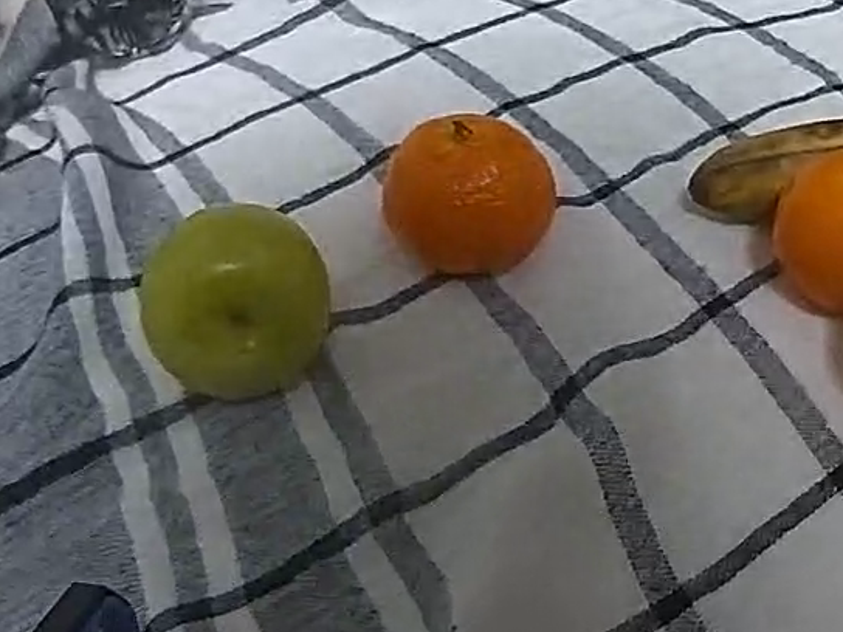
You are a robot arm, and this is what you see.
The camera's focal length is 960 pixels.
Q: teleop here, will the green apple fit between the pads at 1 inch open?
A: no
